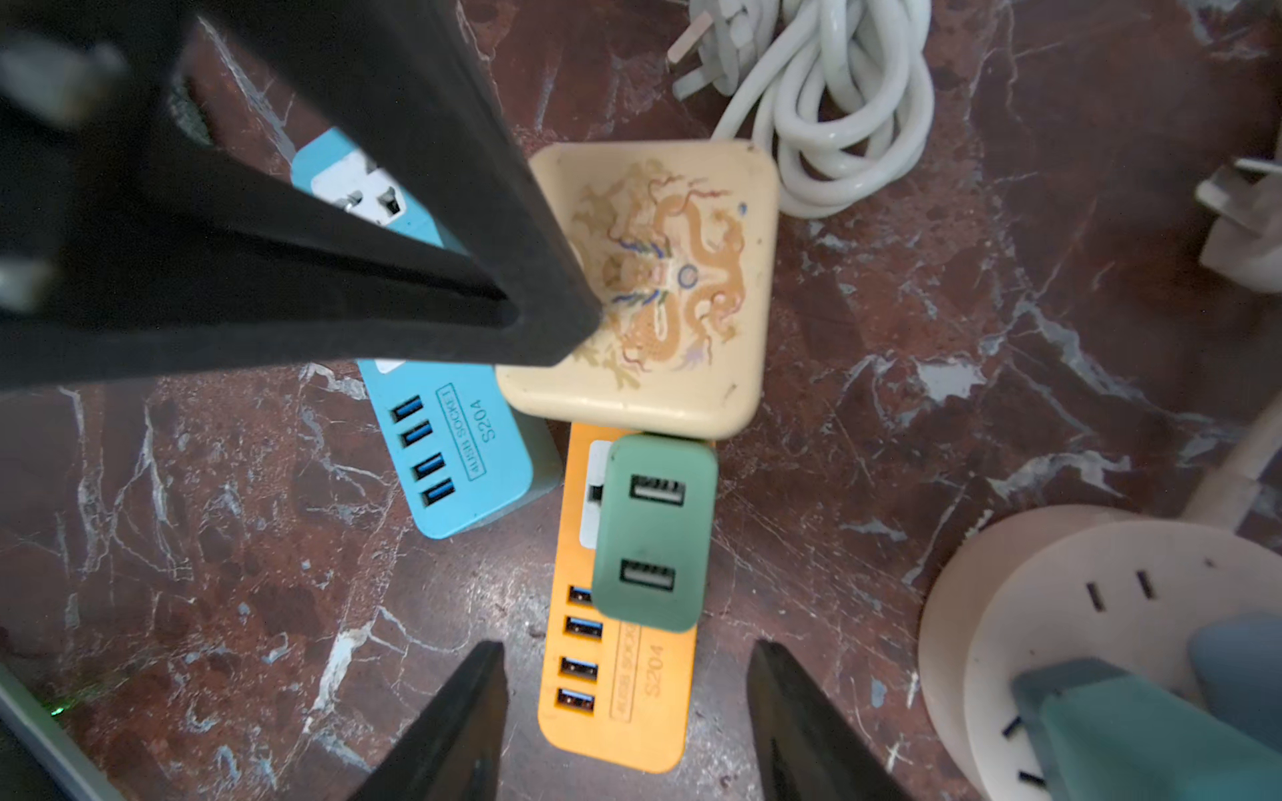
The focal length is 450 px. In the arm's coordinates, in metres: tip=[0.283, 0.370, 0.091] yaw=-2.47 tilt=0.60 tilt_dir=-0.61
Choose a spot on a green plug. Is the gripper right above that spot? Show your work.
Green plug: pixel (656, 531)
Going straight down, the gripper lands at: (669, 566)
Error right in the image ≈ 0.005 m (measured parallel to the ground, though from here the point appears left of the landing spot)
Error up in the image ≈ 0.024 m
Image right, in the arm's axes = (cos(yaw), sin(yaw)) = (cos(-2.47), sin(-2.47)) = (-0.783, -0.622)
Image up, in the arm's axes = (-sin(yaw), cos(yaw)) = (0.622, -0.783)
Move = error right × image right + error up × image up = 0.005 × (-0.783, -0.622) + 0.024 × (0.622, -0.783) = (0.011, -0.022) m
New position = tip + move = (0.283, 0.370) + (0.011, -0.022) = (0.294, 0.348) m
Length of the move = √(0.011² + (-0.022)²) = 0.025 m
Lined up (within 0.02 m)? 0.025 ≥ 0.02, so no
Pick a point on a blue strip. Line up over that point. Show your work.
Blue strip: pixel (451, 450)
Going straight down, the gripper lands at: (669, 566)
Error right in the image ≈ -0.074 m
Error up in the image ≈ 0.041 m
Image right, in the arm's axes = (cos(yaw), sin(yaw)) = (cos(-2.47), sin(-2.47)) = (-0.783, -0.622)
Image up, in the arm's axes = (-sin(yaw), cos(yaw)) = (0.622, -0.783)
Move = error right × image right + error up × image up = -0.074 × (-0.783, -0.622) + 0.041 × (0.622, -0.783) = (0.083, 0.014) m
New position = tip + move = (0.283, 0.370) + (0.083, 0.014) = (0.366, 0.384) m
Length of the move = √(0.083² + 0.014²) = 0.084 m
Lined up before moving (within 0.02 m)? 0.084 ≥ 0.02, so no
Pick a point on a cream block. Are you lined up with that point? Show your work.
Cream block: pixel (666, 276)
Going straight down, the gripper lands at: (669, 566)
Error right in the image ≈ 0.010 m
Error up in the image ≈ 0.072 m
Image right, in the arm's axes = (cos(yaw), sin(yaw)) = (cos(-2.47), sin(-2.47)) = (-0.783, -0.622)
Image up, in the arm's axes = (-sin(yaw), cos(yaw)) = (0.622, -0.783)
Move = error right × image right + error up × image up = 0.010 × (-0.783, -0.622) + 0.072 × (0.622, -0.783) = (0.037, -0.063) m
New position = tip + move = (0.283, 0.370) + (0.037, -0.063) = (0.320, 0.307) m
Length of the move = √(0.037² + (-0.063)²) = 0.073 m
Lined up (within 0.02 m)? 0.073 ≥ 0.02, so no
